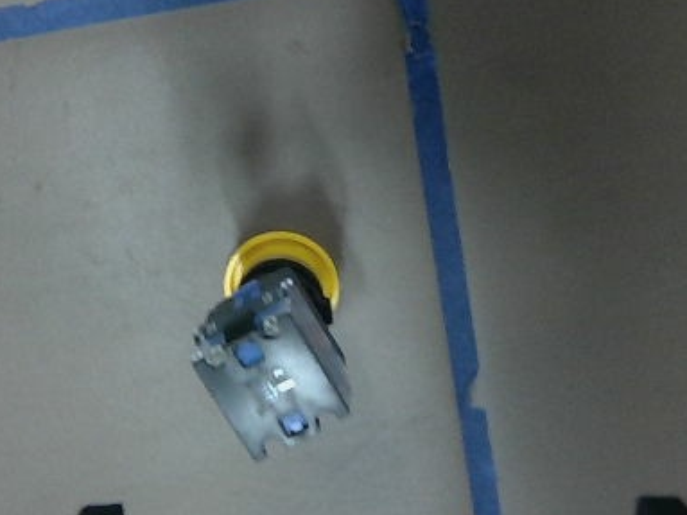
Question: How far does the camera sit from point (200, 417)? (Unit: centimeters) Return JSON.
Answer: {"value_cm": 29.3}

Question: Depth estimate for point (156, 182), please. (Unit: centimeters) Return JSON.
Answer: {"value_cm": 26.2}

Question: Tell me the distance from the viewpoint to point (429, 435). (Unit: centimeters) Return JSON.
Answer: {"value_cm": 29.7}

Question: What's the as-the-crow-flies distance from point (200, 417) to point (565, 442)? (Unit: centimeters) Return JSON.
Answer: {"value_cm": 12.8}

